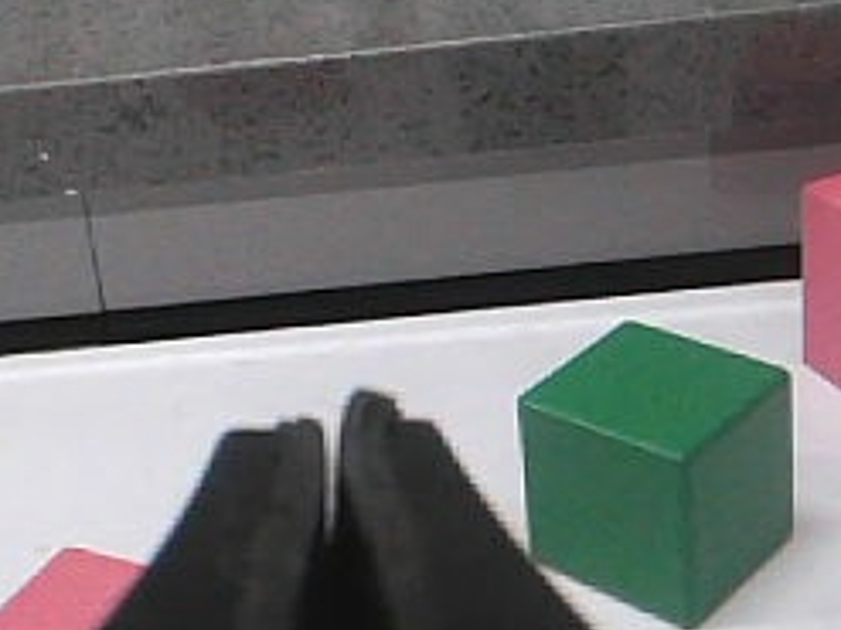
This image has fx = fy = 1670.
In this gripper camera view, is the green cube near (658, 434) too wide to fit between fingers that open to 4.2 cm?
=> yes
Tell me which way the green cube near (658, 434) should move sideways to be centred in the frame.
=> left
